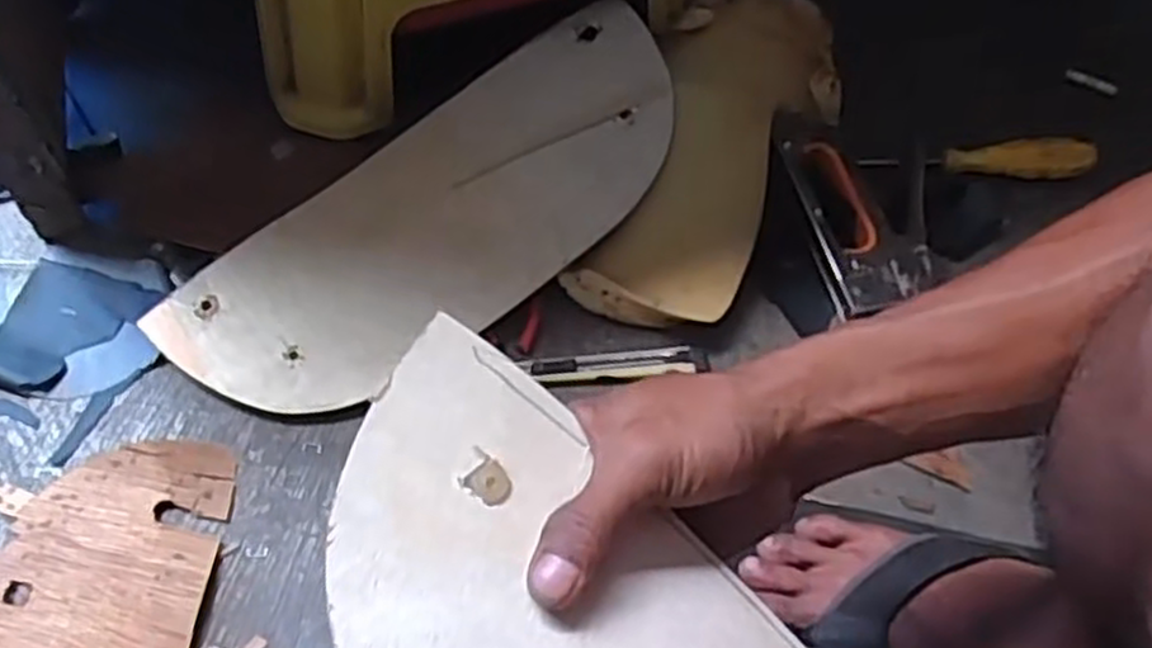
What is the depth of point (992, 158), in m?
0.691
